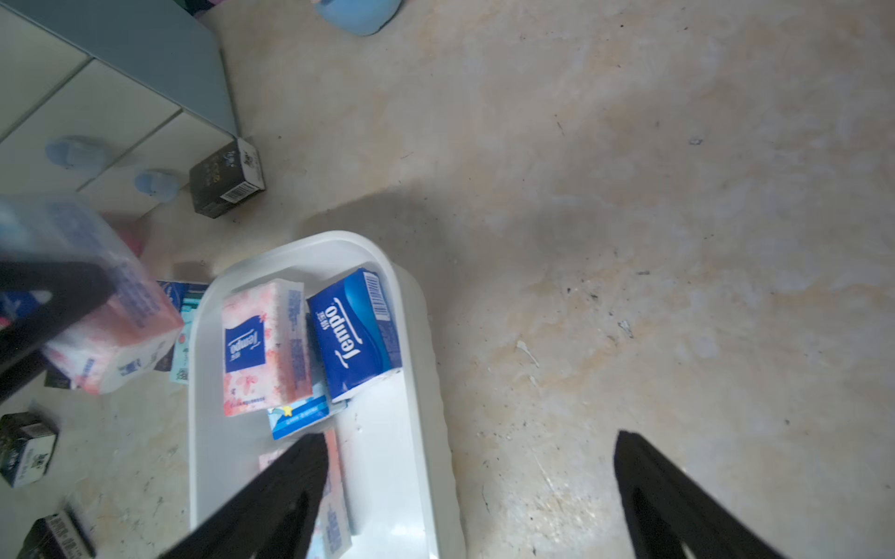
Edge to edge, how wide is the storage box seen at (225,179)?
50mm.
Which is closer to the camera if you compare the white shallow plastic tray and the storage box seen at (225,179)?
The white shallow plastic tray.
Estimate the actual length of the storage box seen at (225,179).
71mm.
What is the Euclidean distance between the storage box seen at (225,179) and the white shallow plastic tray seen at (389,427)?
255mm.
